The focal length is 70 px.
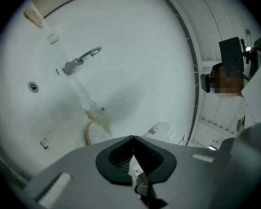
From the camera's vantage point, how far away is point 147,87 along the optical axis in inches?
23.79

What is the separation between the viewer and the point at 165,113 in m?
0.827

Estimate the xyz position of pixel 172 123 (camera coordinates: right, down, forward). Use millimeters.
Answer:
(743, 338, 1011)

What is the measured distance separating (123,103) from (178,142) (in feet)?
7.326

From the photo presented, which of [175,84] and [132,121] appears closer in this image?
[132,121]

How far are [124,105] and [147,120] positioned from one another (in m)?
0.344

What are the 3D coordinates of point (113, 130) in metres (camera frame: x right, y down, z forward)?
(-0.156, 0.247, 0.586)

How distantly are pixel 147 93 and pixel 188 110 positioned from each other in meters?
1.374

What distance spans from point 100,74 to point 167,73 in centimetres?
69.0

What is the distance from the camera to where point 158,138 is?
0.645 metres

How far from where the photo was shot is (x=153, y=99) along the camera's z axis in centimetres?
67.3

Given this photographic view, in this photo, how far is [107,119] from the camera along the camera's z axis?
42.0cm

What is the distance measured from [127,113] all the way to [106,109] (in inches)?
8.56

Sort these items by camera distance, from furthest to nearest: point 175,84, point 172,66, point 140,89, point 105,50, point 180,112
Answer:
point 180,112 > point 175,84 > point 172,66 > point 140,89 > point 105,50

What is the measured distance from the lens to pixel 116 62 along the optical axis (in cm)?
44.0

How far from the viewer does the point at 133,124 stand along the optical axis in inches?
25.93

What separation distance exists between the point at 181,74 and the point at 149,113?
2.533ft

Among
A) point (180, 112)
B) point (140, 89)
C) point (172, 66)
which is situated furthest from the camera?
point (180, 112)

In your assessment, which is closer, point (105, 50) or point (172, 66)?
point (105, 50)

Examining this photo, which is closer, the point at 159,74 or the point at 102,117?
the point at 102,117

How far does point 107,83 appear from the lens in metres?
0.461

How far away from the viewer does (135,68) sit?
50.8 centimetres

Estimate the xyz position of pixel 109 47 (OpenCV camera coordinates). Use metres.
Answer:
(-0.162, -0.418, 0.385)
